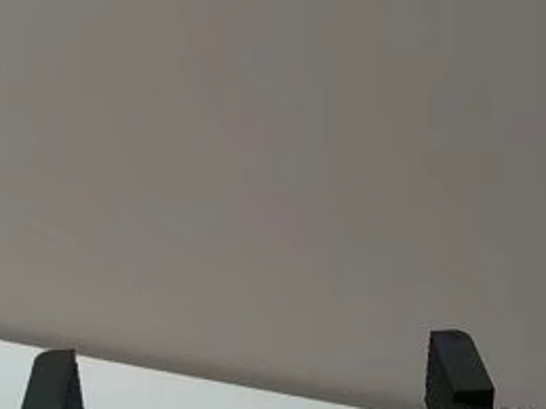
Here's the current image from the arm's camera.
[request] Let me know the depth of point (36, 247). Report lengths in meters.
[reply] about 0.48m
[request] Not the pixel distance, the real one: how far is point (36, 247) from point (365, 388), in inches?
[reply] about 8in
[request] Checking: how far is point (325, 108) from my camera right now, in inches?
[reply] about 16in
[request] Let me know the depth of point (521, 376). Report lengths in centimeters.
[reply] about 45cm
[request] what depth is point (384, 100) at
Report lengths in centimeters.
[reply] about 41cm
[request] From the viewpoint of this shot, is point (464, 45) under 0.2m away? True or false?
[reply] false
